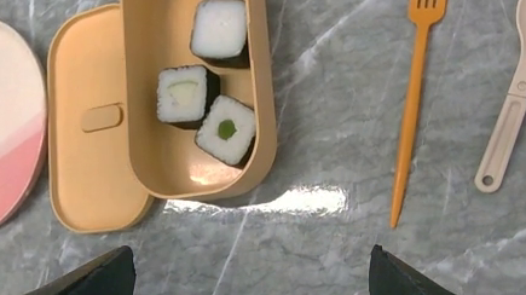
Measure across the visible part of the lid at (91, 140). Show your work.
True size ≈ 18.8 cm
Edges: (71, 18), (107, 230)
Size in pixels = √((107 - 71)² + (230 - 18)²) = 215 px
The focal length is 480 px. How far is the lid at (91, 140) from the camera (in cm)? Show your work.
Distance from the camera = focal length × true size / size in pixels = 480 × 18.8 / 215 = 42.0 cm
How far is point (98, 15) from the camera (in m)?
0.401
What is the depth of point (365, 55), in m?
0.320
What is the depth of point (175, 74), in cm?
34.1
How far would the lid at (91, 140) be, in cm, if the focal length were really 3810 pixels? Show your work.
Distance from the camera = focal length × true size / size in pixels = 3810 × 18.8 / 215 = 333.2 cm
